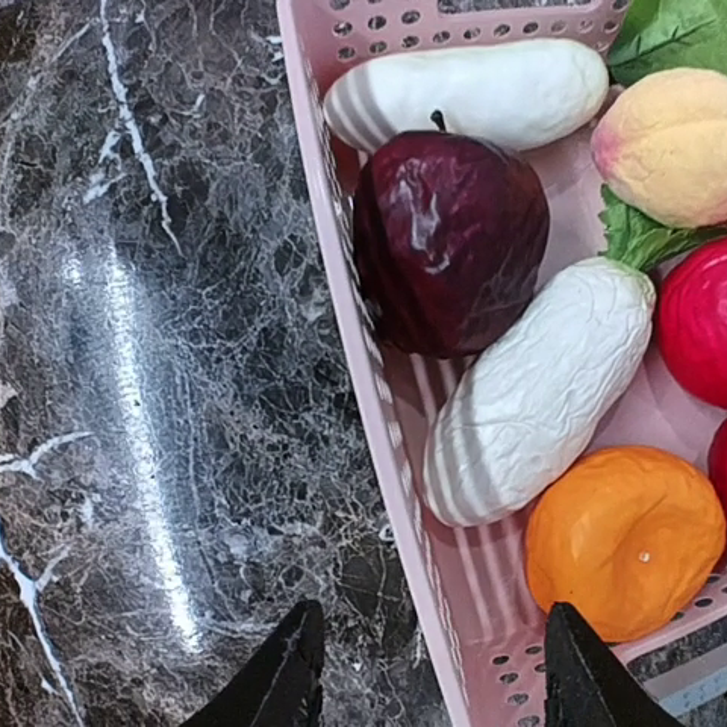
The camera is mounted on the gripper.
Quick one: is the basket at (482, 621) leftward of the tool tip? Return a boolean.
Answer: false
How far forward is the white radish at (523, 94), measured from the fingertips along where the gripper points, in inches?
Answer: approximately 6 inches
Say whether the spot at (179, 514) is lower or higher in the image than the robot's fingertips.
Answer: higher
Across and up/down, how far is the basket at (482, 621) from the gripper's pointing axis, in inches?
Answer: right 1 inch, down 4 inches
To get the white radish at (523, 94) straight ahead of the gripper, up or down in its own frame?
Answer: up
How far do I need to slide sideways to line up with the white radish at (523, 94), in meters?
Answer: right 0.04 meters
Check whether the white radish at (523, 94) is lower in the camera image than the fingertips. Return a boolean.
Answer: false
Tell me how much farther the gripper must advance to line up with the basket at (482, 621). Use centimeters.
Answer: approximately 8 centimeters
